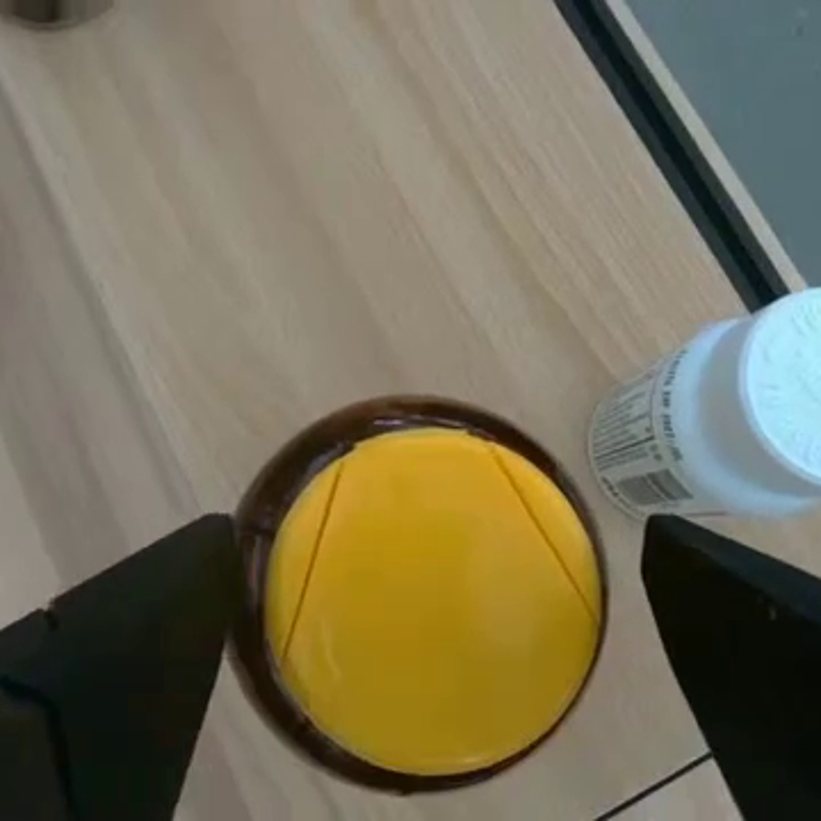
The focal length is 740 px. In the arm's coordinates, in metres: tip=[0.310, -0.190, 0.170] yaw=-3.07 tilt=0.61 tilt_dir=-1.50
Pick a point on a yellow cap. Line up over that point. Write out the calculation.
Yellow cap: at (429, 587)
Where the gripper would land: (448, 541)
Offset right in the image ≈ -0.003 m
Offset up in the image ≈ -0.007 m
Image right, in the arm's axes = (cos(yaw), sin(yaw)) = (cos(-3.07), sin(-3.07)) = (-0.997, -0.072)
Image up, in the arm's axes = (-sin(yaw), cos(yaw)) = (0.072, -0.997)
Move = offset right × image right + offset up × image up = -0.003 × (-0.997, -0.072) + (-0.007) × (0.072, -0.997) = (0.002, 0.007) m
New position = tip + move = (0.310, -0.190) + (0.002, 0.007) = (0.312, -0.183) m
Length of the move = √(0.002² + 0.007²) = 0.007 m
Already lined up (within 0.02 m)? 0.007 < 0.02, so yes
